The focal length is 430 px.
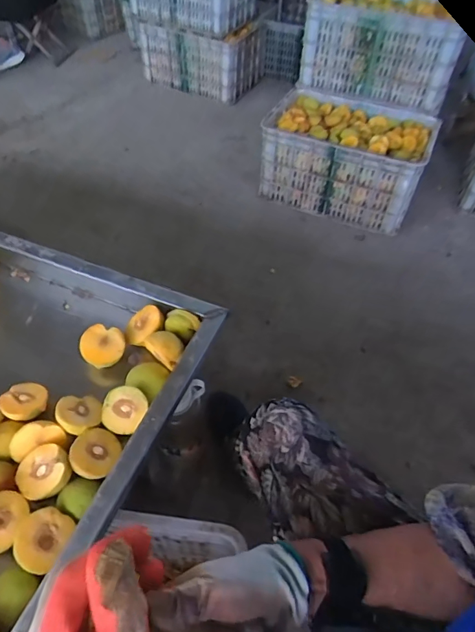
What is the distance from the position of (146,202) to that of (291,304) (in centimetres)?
70.3

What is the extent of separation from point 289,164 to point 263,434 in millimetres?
1107

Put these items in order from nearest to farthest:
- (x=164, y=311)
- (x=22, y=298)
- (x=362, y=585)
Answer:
(x=362, y=585) → (x=164, y=311) → (x=22, y=298)

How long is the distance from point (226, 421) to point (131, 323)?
1.235ft

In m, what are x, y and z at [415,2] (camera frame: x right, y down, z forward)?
(0.498, -0.878, 1.207)

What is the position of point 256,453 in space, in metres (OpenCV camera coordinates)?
(0.022, 0.161, 0.505)

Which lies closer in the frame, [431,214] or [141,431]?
[141,431]

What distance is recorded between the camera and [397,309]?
1.254 m

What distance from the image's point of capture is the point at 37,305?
2.322ft

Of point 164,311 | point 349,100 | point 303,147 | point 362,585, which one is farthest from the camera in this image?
point 349,100

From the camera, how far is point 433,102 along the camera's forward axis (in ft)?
4.572

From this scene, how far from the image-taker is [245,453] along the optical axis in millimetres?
525

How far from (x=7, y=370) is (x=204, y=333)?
399mm

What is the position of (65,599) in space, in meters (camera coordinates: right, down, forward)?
(-0.113, 0.187, 0.284)

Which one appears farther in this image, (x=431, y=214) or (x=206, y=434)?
(x=431, y=214)

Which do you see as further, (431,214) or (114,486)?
(431,214)

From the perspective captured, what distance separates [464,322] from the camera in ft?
3.915

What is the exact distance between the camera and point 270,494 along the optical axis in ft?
1.616

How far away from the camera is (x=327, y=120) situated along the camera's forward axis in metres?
1.406

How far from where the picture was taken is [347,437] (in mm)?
977

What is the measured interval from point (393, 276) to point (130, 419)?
1.034 meters

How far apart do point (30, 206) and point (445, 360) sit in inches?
55.57

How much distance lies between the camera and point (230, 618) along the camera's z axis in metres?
0.322
